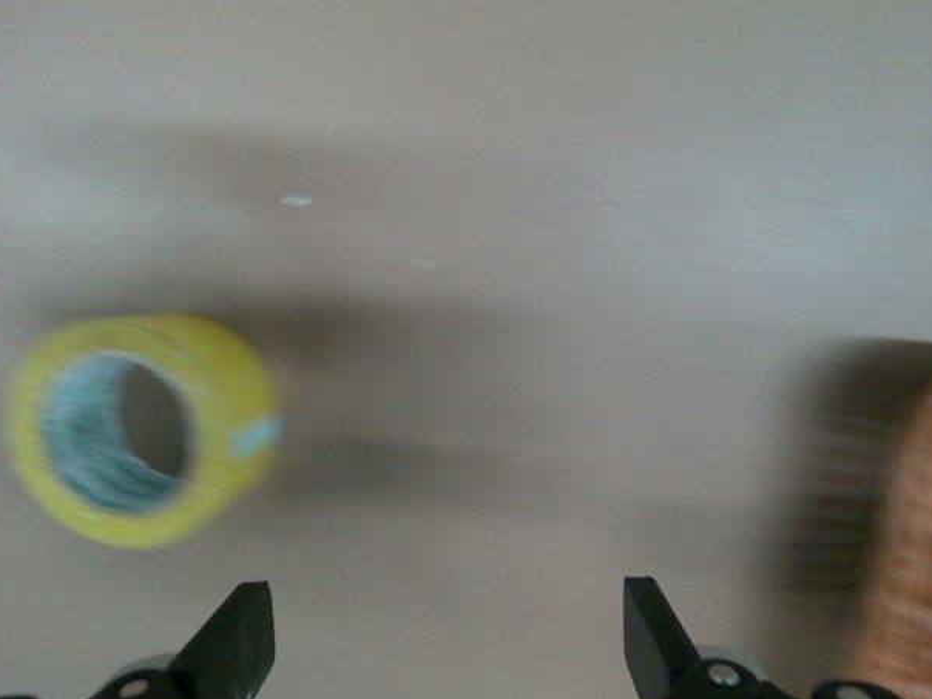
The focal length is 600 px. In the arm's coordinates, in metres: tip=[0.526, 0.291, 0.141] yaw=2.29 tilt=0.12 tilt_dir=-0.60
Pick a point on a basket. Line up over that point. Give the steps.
Basket: pixel (925, 540)
Going straight down, the gripper lands at: (494, 456)
Gap right in the picture ≈ 0.166 m
Gap up in the picture ≈ -0.014 m
Picture right, in the arm's axes = (cos(yaw), sin(yaw)) = (cos(2.29), sin(2.29)) = (-0.659, 0.752)
Picture up, in the arm's axes = (-sin(yaw), cos(yaw)) = (-0.752, -0.659)
Move = gap right × picture right + gap up × picture up = 0.166 × (-0.659, 0.752) + (-0.014) × (-0.752, -0.659) = (-0.099, 0.134) m
Target = tip + move = (0.526, 0.291) + (-0.099, 0.134) = (0.427, 0.425) m
Distance to move = √((-0.099)² + 0.134²) = 0.167 m
Lined up to begin with (within 0.02 m)? 0.167 ≥ 0.02, so no
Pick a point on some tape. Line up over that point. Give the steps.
Tape: pixel (138, 434)
Going straight down, the gripper lands at: (494, 456)
Gap right in the picture ≈ -0.181 m
Gap up in the picture ≈ 0.009 m
Picture right, in the arm's axes = (cos(yaw), sin(yaw)) = (cos(2.29), sin(2.29)) = (-0.659, 0.752)
Picture up, in the arm's axes = (-sin(yaw), cos(yaw)) = (-0.752, -0.659)
Move = gap right × picture right + gap up × picture up = -0.181 × (-0.659, 0.752) + 0.009 × (-0.752, -0.659) = (0.113, -0.142) m
Target = tip + move = (0.526, 0.291) + (0.113, -0.142) = (0.639, 0.149) m
Distance to move = √(0.113² + (-0.142)²) = 0.181 m
Lined up to begin with (within 0.02 m)? 0.181 ≥ 0.02, so no
